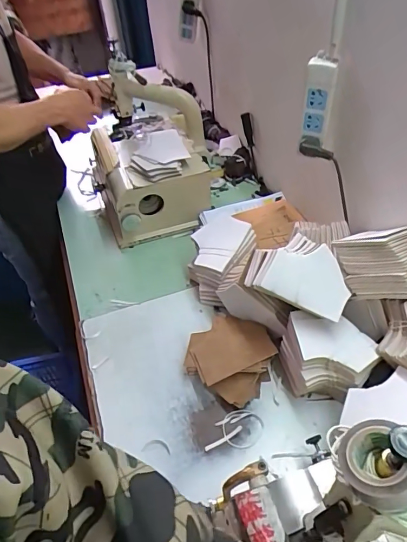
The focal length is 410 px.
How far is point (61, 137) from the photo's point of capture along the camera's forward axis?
913mm

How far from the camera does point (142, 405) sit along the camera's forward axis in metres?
0.682

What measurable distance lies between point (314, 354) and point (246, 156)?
2.170ft

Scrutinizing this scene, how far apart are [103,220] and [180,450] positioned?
0.609 metres

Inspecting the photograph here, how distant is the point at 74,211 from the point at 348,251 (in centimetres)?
72.6

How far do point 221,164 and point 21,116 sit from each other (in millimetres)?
550

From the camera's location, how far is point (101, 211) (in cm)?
107.7

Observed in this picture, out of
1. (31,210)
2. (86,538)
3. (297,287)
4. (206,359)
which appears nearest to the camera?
(86,538)

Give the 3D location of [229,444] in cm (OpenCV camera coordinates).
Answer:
(4.0, 26.6, 63.5)

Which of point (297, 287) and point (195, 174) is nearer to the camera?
point (297, 287)

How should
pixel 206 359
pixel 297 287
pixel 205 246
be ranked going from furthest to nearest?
pixel 205 246 > pixel 206 359 > pixel 297 287

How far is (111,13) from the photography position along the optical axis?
2.329m

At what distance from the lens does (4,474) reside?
257 millimetres

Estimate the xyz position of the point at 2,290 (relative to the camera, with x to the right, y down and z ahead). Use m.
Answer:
(-0.809, 0.080, 1.669)

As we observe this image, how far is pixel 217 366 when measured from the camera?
0.680 meters

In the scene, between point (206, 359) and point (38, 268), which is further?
point (38, 268)

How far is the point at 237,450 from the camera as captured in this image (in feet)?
2.061

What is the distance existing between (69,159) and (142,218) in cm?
45.1

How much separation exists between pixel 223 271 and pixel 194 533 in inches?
18.23

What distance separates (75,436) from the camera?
0.335 metres

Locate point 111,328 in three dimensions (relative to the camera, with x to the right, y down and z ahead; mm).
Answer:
(-175, 110, 791)

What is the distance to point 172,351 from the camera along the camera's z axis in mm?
751
